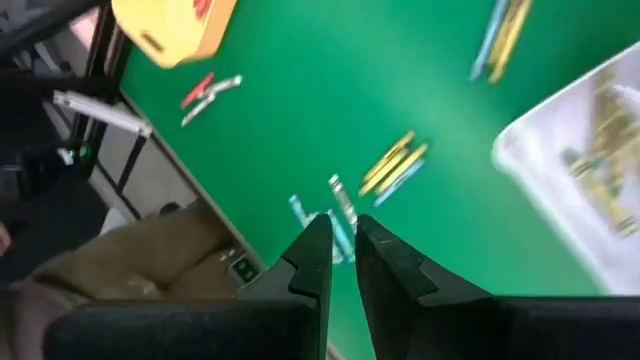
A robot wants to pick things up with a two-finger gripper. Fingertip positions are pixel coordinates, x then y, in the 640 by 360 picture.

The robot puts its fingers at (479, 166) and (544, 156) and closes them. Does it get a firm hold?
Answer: Yes

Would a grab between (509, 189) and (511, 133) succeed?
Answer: No

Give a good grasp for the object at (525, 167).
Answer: [[476, 158], [543, 156]]

